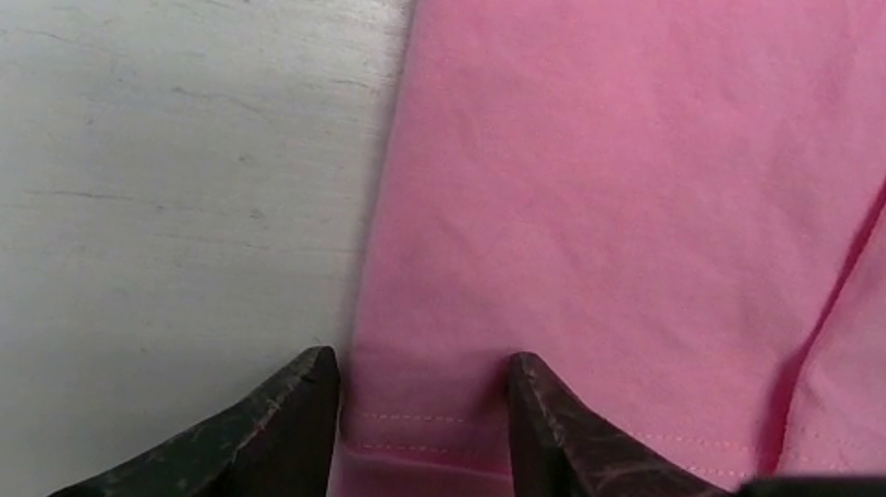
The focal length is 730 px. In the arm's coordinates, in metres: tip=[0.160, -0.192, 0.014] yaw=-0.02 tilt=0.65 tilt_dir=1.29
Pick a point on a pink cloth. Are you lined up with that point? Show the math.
Pink cloth: at (684, 57)
Spot straight below the gripper: (420, 365)
Error right in the picture: about 0.054 m
Error up in the picture: about 0.061 m
Picture right, in the arm's axes = (cos(yaw), sin(yaw)) = (cos(-0.02), sin(-0.02)) = (1.000, -0.020)
Picture up, in the arm's axes = (-sin(yaw), cos(yaw)) = (0.020, 1.000)
Move = error right * picture right + error up * picture up = 0.054 * (1.000, -0.020) + 0.061 * (0.020, 1.000) = (0.055, 0.060) m
Target = tip + move = (0.160, -0.192) + (0.055, 0.060) = (0.215, -0.132) m
Distance to move = sqrt(0.055^2 + 0.060^2) = 0.081 m
Lined up (within 0.02 m)? 0.081 >= 0.02, so no
